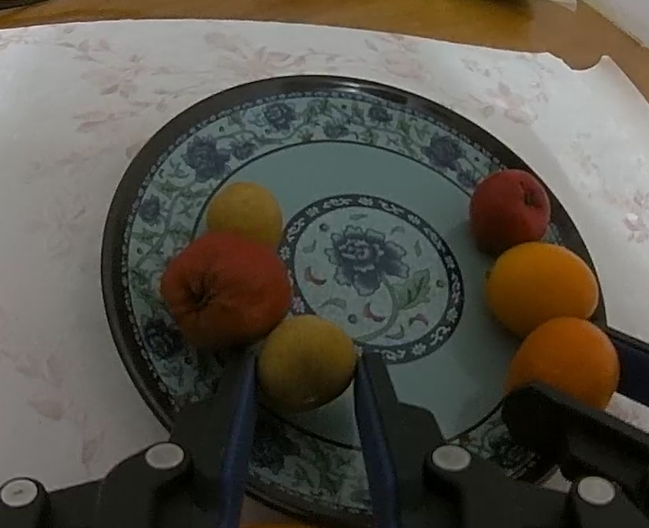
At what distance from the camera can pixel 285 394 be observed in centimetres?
11.3

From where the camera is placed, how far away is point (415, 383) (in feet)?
0.472

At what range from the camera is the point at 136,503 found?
0.214ft

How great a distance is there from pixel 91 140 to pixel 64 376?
0.099 meters

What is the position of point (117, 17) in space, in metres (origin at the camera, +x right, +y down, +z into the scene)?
(-0.121, -0.144, 0.239)

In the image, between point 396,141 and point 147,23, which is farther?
point 147,23

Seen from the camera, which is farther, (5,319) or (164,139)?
(164,139)

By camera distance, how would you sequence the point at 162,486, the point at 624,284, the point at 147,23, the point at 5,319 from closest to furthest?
the point at 162,486 → the point at 5,319 → the point at 624,284 → the point at 147,23

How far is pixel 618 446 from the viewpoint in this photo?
0.093 m

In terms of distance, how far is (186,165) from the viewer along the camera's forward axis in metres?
0.162

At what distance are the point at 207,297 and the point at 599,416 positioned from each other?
0.329 ft

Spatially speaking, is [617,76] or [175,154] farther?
[617,76]

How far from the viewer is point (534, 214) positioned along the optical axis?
16.1cm

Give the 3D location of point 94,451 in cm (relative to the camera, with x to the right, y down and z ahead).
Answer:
(-6.2, 5.2, 11.4)

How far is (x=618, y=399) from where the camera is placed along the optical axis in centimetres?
16.1

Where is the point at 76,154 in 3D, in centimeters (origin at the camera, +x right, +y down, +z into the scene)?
(-9.8, -4.3, 16.9)

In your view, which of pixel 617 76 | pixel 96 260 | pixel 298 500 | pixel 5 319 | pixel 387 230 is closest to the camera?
pixel 298 500

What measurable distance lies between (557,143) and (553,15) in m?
0.262

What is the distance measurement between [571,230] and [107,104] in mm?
205

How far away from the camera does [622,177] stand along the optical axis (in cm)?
24.5

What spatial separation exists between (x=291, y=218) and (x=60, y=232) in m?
0.082

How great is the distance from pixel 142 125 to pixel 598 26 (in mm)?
515

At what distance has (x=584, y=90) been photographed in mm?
301
